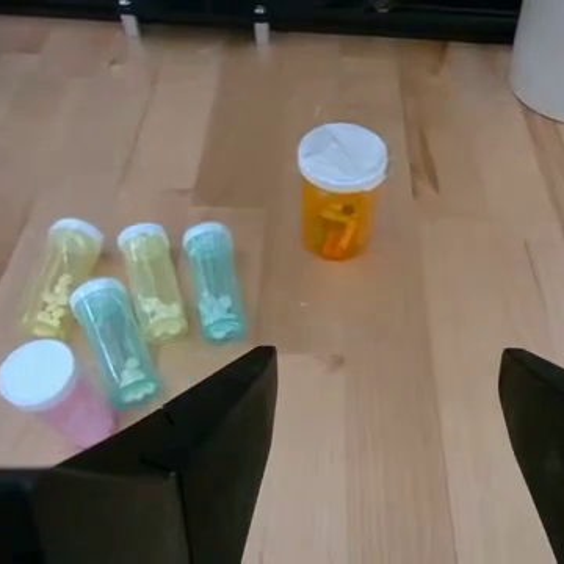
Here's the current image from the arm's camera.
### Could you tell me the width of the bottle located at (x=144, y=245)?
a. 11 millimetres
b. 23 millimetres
b

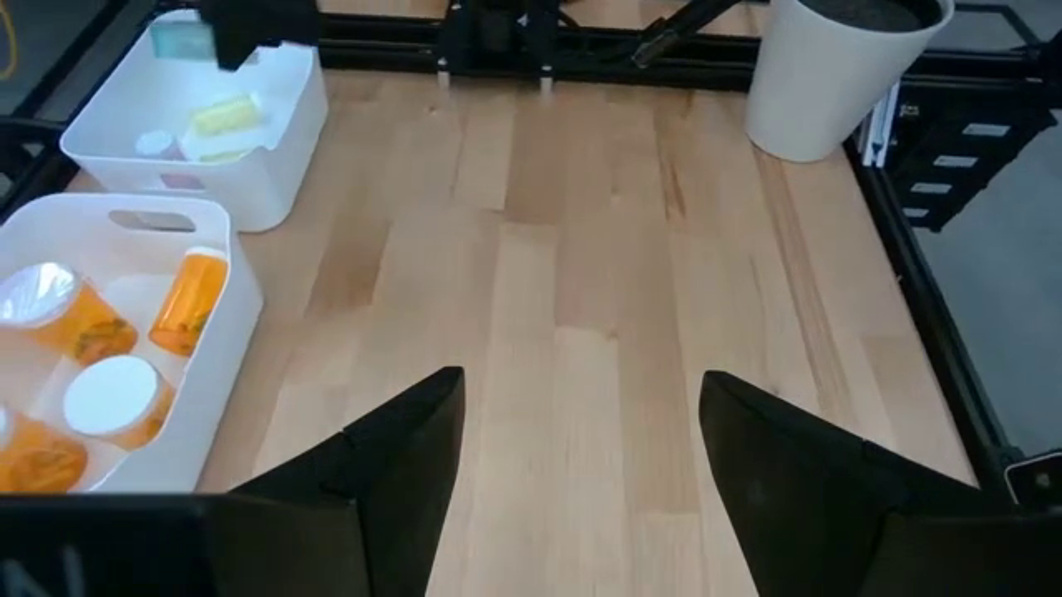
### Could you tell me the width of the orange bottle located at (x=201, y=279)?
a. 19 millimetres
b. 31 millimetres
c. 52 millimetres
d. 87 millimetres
b

